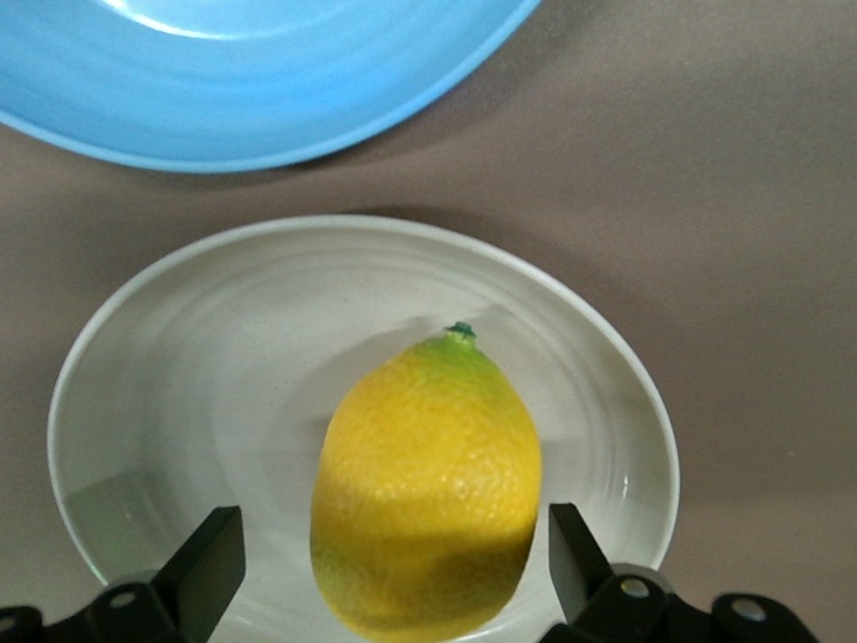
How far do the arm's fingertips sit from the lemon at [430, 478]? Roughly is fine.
About 0.04 meters straight-line.
